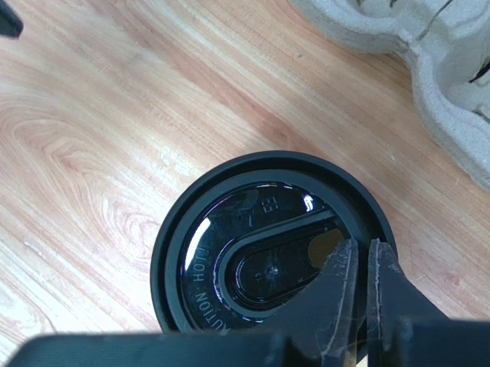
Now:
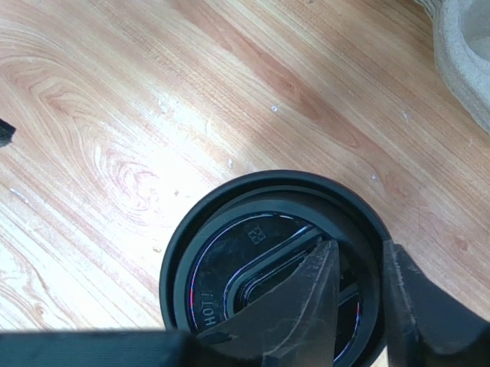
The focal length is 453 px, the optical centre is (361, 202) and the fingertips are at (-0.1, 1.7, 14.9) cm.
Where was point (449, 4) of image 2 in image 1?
[423, 59]
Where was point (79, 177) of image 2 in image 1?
[88, 229]
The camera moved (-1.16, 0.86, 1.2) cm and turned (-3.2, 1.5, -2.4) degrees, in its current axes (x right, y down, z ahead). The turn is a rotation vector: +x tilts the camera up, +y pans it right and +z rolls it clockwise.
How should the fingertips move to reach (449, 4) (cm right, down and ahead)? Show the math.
In image 1: (423, 59)
Lens distortion: small
With the camera's turn undone = (423, 59) rotated by (3.2, -1.5, 2.4) degrees = (419, 34)
Disparity in x = 419 - 449 = -30 px
Pixels from centre = 419 - 361 = 58 px
Depth = (focal length × move right - pixels from centre × move ahead) / disparity = (453 × (-1.16) - 58 × 1.2) / (-30) = (-525.48 - 69.6) / (-30) = -595.08 / (-30) = 19.8 cm
Right of the camera = (x - centre x) × depth / focal length = (449 - 361) × 19.8 / 453 = 3.8 cm
Down from the camera = (y - centre y) × depth / focal length = (4 - 202) × 19.8 / 453 = -8.7 cm
Offset = (right, down, depth) - fingertips = (3.8, -8.7, 19.8) - (-0.1, 1.7, 14.9) = (3.9, -10.4, 4.9) cm
Between the fingers? no
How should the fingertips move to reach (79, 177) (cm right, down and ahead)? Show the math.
In image 1: (88, 229)
Lens distortion: small
With the camera's turn undone = (88, 229) rotated by (3.2, -1.5, 2.4) degrees = (71, 192)
Disparity in y = 192 - 177 = 15 px
Pixels from centre = 192 - 202 = -10 px
Depth = (focal length × move down - pixels from centre × move ahead) / disparity = (453 × 0.86 - (-10) × 1.2) / 15 = (389.58 - (-12)) / 15 = 401.58 / 15 = 26.8 cm
Right of the camera = (x - centre x) × depth / focal length = (79 - 361) × 26.8 / 453 = -16.7 cm
Down from the camera = (y - centre y) × depth / focal length = (177 - 202) × 26.8 / 453 = -1.5 cm
Offset = (right, down, depth) - fingertips = (-16.7, -1.5, 26.8) - (-0.1, 1.7, 14.9) = (-16.6, -3.2, 11.9) cm
Between the fingers? no
